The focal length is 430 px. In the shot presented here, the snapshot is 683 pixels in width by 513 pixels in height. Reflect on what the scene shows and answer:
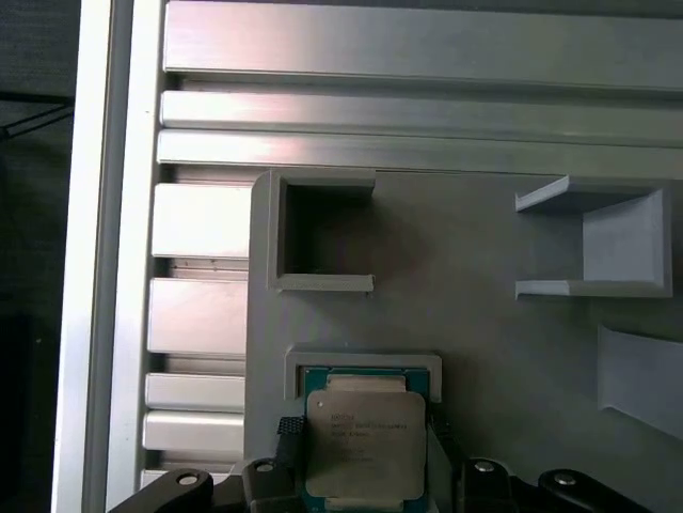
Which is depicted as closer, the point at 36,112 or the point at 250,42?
the point at 250,42

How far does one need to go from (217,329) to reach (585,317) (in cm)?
15.0

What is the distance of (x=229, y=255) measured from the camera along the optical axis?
17.8 centimetres

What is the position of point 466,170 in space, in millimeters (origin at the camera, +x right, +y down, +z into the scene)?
(54, -38, 178)

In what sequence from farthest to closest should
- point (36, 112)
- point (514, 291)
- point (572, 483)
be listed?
point (36, 112), point (514, 291), point (572, 483)

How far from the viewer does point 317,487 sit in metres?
0.148

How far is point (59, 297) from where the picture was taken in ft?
3.405

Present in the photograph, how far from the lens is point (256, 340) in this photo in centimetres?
16.9

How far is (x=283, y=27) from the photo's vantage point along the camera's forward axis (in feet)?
0.594

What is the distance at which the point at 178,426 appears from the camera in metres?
0.175

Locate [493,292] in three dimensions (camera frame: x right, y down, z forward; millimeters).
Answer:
(62, 13, 170)

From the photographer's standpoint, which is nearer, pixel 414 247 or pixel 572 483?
pixel 572 483

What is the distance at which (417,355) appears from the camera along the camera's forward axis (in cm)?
16.8

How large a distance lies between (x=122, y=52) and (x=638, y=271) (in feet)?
0.722

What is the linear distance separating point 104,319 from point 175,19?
0.132 meters

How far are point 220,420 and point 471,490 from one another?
11.2cm

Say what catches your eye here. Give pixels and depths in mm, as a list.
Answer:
- chip [366, 448]: 148 mm

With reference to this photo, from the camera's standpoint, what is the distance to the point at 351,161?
0.587 ft
